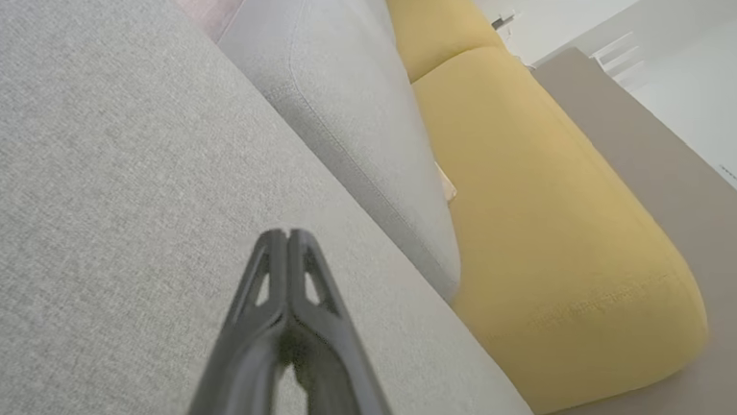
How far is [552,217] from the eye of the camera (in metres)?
0.99

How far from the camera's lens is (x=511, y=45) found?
2.20 metres

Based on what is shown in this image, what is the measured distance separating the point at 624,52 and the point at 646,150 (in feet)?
2.30

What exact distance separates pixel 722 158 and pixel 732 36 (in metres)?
0.62

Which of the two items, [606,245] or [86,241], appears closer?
[86,241]

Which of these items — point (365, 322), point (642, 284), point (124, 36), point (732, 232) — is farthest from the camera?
point (732, 232)

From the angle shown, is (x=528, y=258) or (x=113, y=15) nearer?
(x=113, y=15)

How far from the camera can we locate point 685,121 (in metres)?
1.77

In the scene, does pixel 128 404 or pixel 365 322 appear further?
pixel 365 322

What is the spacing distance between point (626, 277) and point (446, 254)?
0.29 metres

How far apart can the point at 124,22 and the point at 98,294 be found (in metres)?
0.19

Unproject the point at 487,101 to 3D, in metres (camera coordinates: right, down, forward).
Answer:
(0.332, -0.304, 1.415)

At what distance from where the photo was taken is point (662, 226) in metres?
1.23

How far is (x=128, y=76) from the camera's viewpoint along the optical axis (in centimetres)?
24.5

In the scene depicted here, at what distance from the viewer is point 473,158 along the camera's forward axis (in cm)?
125.9

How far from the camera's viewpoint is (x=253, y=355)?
69 mm

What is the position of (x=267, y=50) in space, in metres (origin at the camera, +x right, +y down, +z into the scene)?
(-0.155, -0.243, 0.707)

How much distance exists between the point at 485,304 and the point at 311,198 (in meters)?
0.64

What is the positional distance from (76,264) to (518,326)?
32.93 inches

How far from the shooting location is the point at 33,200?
0.16 meters

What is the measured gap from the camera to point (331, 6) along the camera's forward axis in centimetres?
100.1

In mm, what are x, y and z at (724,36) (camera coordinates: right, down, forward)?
(1306, -637, 1926)

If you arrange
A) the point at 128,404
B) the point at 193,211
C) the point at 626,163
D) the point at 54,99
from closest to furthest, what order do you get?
1. the point at 128,404
2. the point at 54,99
3. the point at 193,211
4. the point at 626,163
